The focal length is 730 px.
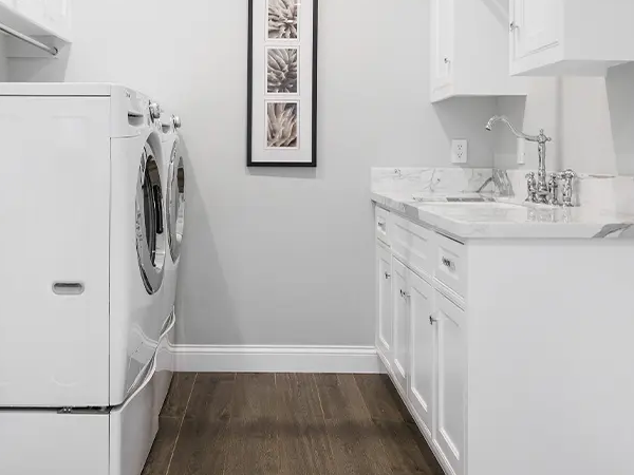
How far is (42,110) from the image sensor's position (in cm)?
191

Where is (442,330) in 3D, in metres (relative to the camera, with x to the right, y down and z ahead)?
(0.37, 0.28, 2.19)

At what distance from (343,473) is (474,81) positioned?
1.70 meters

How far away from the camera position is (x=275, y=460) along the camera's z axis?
8.17 feet

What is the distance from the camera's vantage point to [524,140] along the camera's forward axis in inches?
122

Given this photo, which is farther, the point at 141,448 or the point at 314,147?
the point at 314,147

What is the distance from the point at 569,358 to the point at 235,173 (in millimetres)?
1997

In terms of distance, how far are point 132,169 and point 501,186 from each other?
6.35 ft

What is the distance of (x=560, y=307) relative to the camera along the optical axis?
193 centimetres

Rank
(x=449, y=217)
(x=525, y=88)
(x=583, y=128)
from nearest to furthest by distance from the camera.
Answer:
(x=449, y=217), (x=583, y=128), (x=525, y=88)

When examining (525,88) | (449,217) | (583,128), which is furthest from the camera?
(525,88)

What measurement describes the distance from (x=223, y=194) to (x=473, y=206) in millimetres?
1287

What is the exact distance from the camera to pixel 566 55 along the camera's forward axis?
1.93 m

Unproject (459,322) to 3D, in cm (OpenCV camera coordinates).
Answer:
(38, 23, 200)

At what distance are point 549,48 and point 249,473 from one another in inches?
62.2

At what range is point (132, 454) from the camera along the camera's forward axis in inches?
85.8

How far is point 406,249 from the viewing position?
2.76 meters

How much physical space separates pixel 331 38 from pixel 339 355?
1.54 metres

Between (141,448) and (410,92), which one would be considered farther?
(410,92)

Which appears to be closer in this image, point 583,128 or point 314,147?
point 583,128

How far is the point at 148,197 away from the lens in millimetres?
2450

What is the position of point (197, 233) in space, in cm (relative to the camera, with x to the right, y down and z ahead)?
(-58, -2, 351)

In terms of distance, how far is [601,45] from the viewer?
1.92 meters
